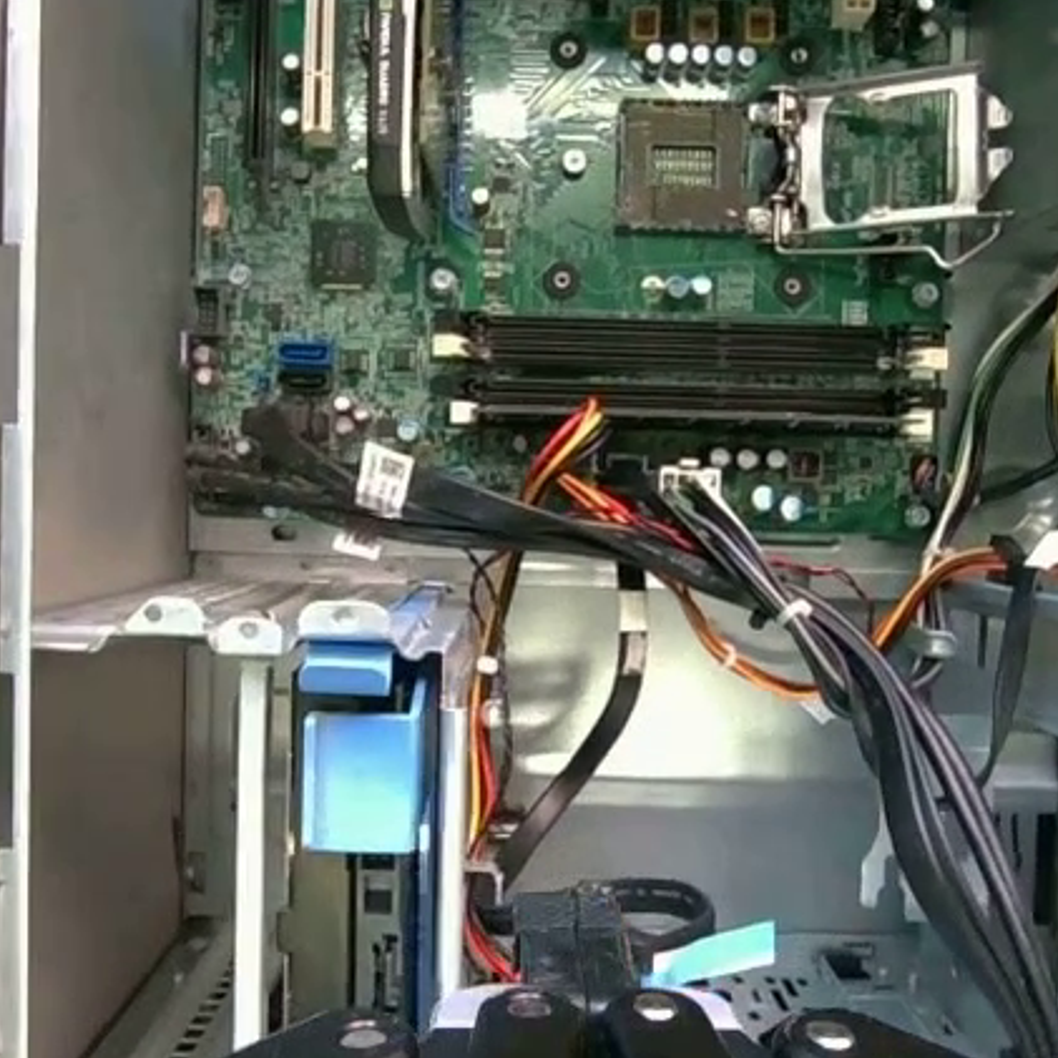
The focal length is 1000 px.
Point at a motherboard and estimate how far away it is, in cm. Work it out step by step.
Location: (501, 157)
Edge pixels: (200, 194), (831, 221)
Apparent size = √((831 − 200)² + (221 − 194)²) = 632 px
Physical size ≈ 20.0 cm
Depth = focal length × physical size ÷ apparent size = 1000 × 20.0 ÷ 632 = 31.6 cm
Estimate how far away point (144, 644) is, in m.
0.301
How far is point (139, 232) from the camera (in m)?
0.285
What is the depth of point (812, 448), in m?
0.322
